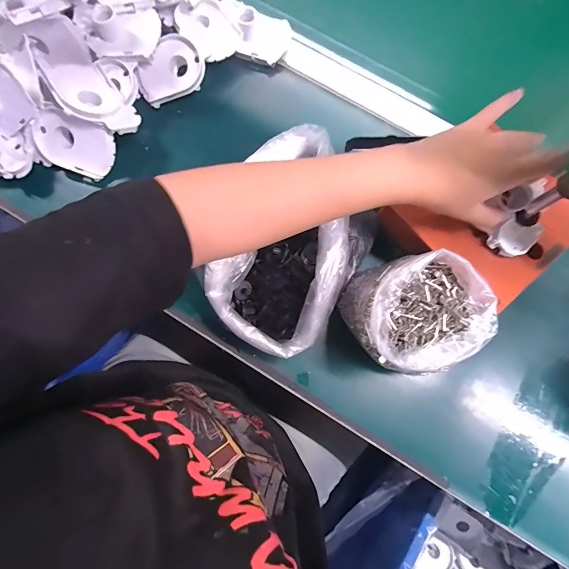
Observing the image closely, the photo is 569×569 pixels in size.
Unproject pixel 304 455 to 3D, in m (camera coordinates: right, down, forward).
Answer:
(0.029, 0.241, 0.473)

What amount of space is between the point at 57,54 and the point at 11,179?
161mm

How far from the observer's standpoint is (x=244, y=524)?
212 millimetres

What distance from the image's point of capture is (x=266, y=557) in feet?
0.65

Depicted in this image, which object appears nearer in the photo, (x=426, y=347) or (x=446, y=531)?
(x=426, y=347)

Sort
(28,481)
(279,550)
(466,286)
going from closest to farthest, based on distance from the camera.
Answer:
(28,481), (279,550), (466,286)

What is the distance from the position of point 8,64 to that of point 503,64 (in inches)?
70.30

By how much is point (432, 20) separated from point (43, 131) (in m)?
1.64

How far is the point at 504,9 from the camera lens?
1324mm

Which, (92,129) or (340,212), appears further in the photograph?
(92,129)

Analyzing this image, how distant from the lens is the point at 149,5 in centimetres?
39.9

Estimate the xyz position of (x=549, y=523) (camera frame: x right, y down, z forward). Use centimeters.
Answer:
(29.2, 26.3, 37.0)

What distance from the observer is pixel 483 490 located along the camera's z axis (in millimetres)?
347

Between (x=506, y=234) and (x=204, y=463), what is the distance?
1.066ft

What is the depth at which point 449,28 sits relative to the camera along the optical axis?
1.43 meters

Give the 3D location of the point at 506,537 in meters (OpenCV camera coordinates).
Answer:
(0.403, 0.460, 0.610)

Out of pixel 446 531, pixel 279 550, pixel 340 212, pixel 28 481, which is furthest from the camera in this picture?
pixel 446 531

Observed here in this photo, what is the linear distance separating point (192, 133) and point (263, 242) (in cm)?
27.1

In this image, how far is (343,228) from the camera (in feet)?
1.08

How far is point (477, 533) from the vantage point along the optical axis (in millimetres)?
606

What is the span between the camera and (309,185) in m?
0.25

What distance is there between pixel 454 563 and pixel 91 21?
96.7 centimetres
